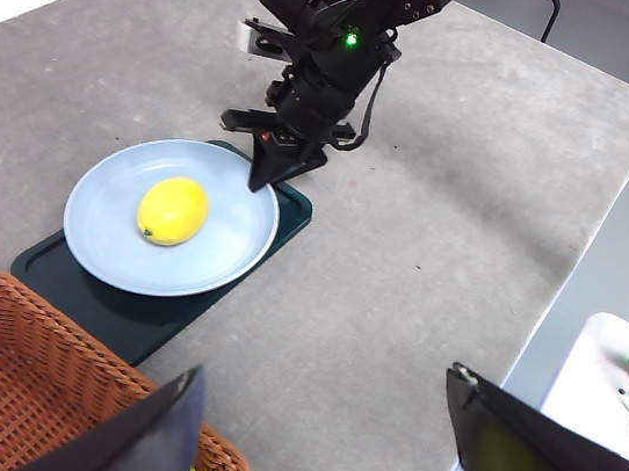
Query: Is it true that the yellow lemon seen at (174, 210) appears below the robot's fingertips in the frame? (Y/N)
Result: N.
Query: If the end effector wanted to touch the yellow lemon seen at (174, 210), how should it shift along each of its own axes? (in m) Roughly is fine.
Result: Left: 0.14 metres, then down: 0.04 metres, then forward: 0.37 metres.
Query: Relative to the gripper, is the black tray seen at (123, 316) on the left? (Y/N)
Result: Y.
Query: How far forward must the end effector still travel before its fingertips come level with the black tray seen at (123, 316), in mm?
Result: Roughly 313 millimetres.
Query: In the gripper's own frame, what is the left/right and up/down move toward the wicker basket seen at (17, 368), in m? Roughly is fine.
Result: Left: 0.25 metres, then down: 0.15 metres.
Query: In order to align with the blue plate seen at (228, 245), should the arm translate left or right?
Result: Left.
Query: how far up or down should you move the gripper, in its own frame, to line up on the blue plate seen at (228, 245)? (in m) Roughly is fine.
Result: Down: 0.08 metres.
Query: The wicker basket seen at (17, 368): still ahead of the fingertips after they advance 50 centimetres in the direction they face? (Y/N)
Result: N.
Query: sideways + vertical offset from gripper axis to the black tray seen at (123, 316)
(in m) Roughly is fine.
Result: Left: 0.18 metres, then down: 0.13 metres.
